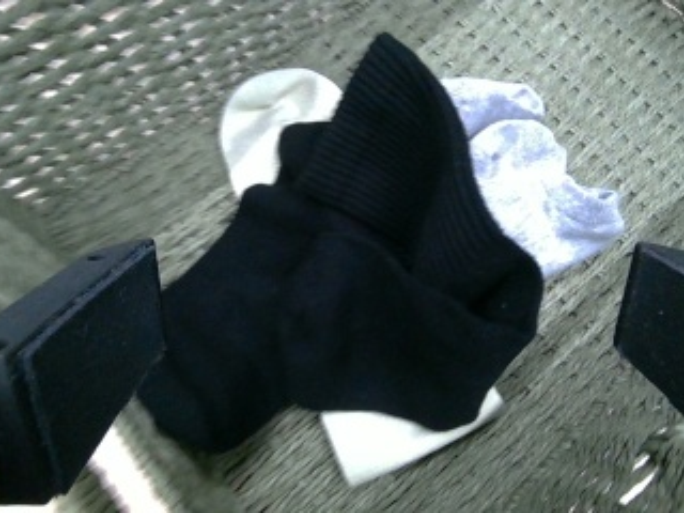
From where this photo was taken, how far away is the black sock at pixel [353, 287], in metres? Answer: 0.199
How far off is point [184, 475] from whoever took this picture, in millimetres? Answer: 178
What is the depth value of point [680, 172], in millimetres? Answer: 258
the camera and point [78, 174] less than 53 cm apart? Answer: Yes
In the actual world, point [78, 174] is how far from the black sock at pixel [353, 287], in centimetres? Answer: 14.7
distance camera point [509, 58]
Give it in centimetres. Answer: 27.5
